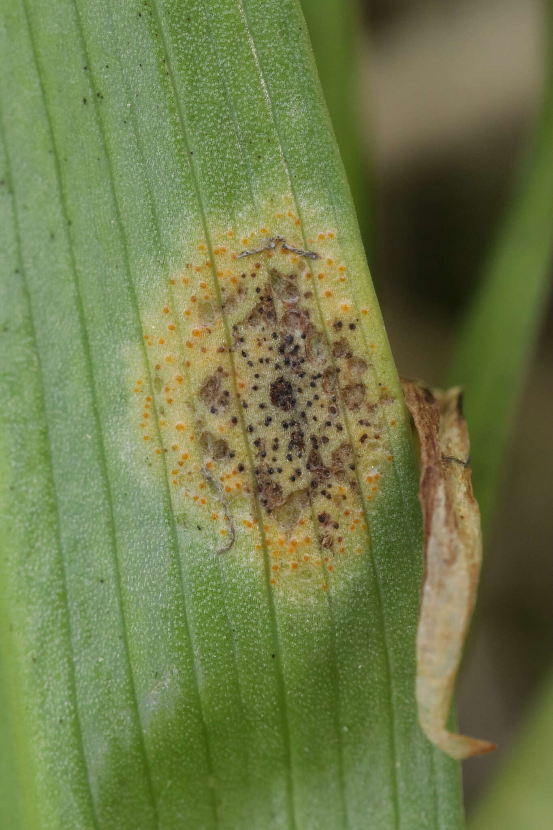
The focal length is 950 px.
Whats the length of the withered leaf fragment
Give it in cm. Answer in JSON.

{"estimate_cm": 1.4}

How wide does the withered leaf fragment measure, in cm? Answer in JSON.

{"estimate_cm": 0.2}

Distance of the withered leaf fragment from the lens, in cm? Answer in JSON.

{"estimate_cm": 3.7}

